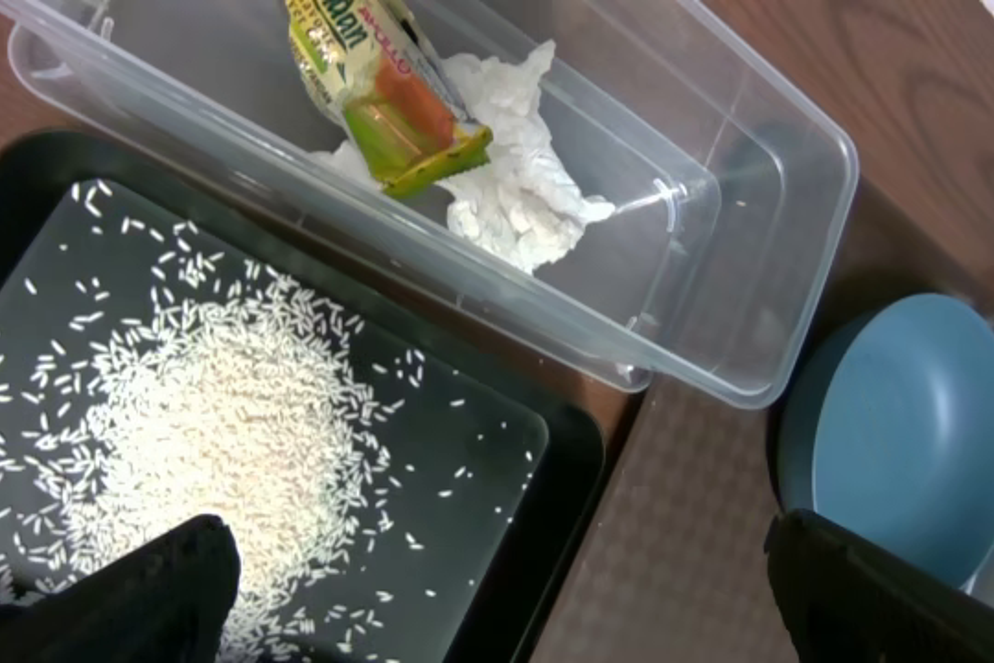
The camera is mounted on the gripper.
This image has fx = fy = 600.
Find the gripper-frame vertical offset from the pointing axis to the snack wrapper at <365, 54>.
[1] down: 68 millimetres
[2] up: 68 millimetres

[2]

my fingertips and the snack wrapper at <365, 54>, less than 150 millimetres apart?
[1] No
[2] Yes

[1]

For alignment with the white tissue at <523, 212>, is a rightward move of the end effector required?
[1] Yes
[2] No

[1]

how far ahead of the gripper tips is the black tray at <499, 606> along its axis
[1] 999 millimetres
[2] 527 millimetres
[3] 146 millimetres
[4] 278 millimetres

[3]

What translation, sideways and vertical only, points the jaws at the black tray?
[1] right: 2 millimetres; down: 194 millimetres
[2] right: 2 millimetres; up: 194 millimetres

[1]

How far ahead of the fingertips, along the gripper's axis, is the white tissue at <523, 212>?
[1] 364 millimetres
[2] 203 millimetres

[2]

